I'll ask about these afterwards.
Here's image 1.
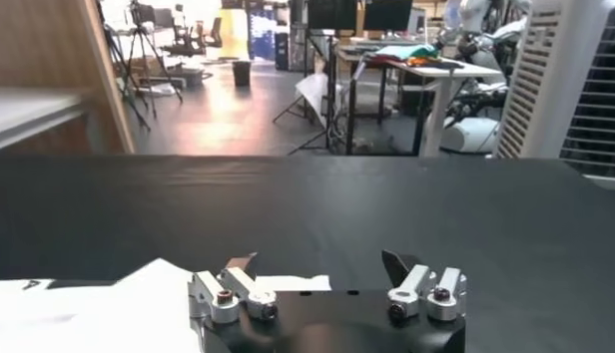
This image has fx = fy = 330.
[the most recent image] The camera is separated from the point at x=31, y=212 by 16 inches.
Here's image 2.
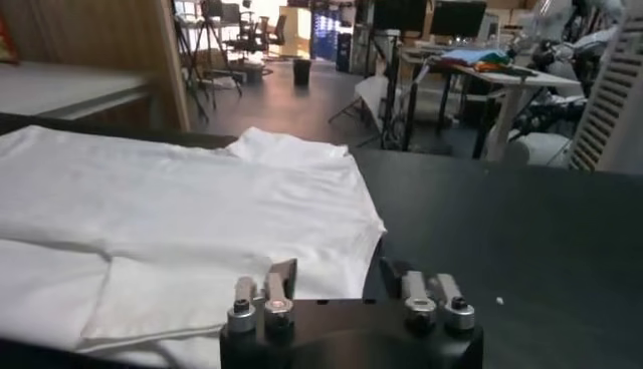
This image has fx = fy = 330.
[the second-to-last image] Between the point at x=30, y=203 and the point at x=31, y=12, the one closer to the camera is the point at x=30, y=203.
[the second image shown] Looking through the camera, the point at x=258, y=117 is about 136 inches away.
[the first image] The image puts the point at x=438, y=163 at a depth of 22 inches.
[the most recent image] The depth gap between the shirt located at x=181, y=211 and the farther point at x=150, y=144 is 6 inches.
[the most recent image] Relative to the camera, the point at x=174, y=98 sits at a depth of 42 inches.
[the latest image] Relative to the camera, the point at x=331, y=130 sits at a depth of 125 inches.
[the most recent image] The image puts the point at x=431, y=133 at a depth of 125 inches.
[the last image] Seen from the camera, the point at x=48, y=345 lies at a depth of 9 inches.
